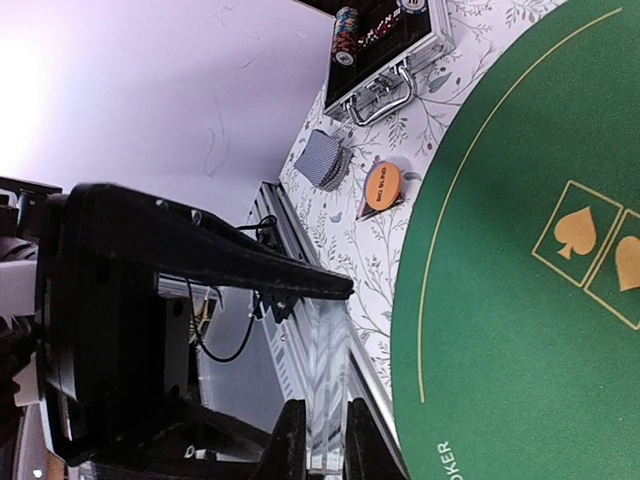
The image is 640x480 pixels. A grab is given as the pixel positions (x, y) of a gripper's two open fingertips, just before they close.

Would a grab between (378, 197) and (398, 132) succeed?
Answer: No

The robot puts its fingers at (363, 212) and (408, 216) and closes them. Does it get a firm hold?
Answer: No

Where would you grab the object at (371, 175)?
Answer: [[385, 232], [391, 152]]

